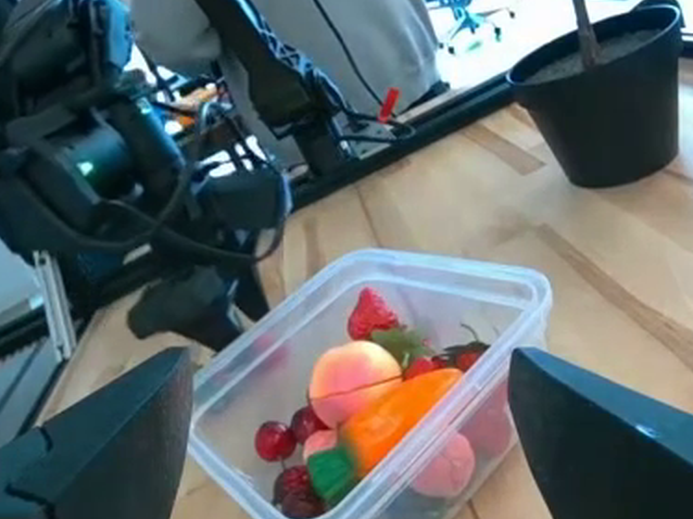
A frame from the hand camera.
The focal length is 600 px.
Query: Current distance from fingertips to the round pink-orange fruit near (352, 375)? (Unit: centimeters)
Result: around 21.1 centimetres
